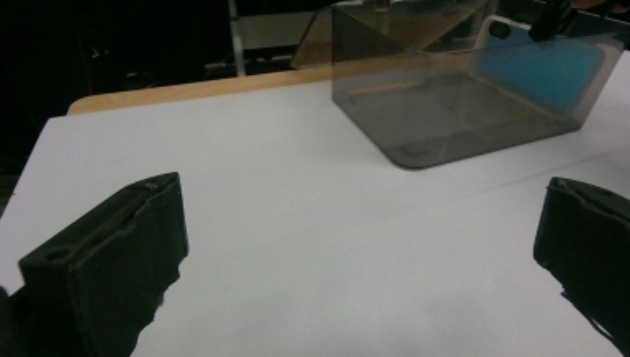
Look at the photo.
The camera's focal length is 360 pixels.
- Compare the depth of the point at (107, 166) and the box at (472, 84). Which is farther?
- The point at (107, 166) is deeper.
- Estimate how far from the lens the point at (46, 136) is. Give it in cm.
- Depth: 34.0 cm.
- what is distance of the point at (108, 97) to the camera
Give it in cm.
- It's 45.5 cm away.
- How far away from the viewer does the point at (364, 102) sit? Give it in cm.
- Around 32.6 cm.
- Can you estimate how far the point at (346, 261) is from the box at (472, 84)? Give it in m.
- Best guess: 0.161 m.
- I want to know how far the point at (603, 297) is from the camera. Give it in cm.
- 6.8 cm.
